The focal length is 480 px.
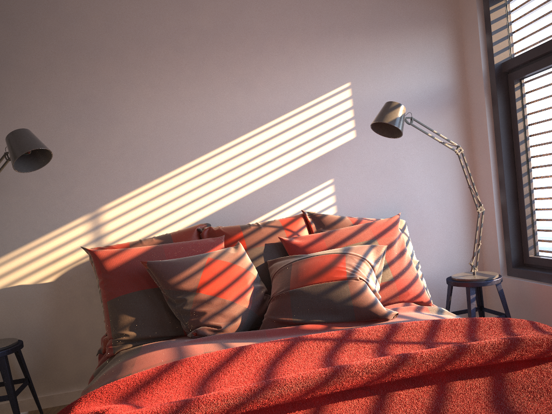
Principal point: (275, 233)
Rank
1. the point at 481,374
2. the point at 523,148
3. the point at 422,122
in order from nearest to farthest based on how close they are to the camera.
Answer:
the point at 481,374, the point at 523,148, the point at 422,122

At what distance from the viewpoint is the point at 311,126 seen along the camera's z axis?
324 centimetres

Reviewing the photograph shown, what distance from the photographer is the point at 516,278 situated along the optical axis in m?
3.21

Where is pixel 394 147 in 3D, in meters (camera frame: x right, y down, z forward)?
(0.84, -0.60, 3.35)

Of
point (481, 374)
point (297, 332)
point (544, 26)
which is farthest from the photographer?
point (544, 26)

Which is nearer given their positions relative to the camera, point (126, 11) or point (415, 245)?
point (126, 11)

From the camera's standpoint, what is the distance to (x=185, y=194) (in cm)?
310

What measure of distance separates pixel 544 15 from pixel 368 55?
1068 mm

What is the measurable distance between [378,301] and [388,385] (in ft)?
2.88

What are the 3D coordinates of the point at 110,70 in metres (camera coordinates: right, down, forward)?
(-1.04, -1.02, 2.99)

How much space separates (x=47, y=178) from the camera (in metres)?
2.94

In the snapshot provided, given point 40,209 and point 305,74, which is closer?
point 40,209

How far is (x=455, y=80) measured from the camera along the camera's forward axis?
11.2ft

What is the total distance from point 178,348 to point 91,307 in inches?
50.8

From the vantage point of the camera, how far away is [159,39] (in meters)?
3.03

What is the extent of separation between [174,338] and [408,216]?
189 centimetres

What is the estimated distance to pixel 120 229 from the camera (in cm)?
303

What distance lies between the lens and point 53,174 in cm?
295

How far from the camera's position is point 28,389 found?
2.96m

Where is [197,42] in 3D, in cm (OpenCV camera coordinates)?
(-51, -123, 308)

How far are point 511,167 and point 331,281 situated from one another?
1.83 metres

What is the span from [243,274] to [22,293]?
1.47 metres

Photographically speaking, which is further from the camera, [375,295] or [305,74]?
[305,74]
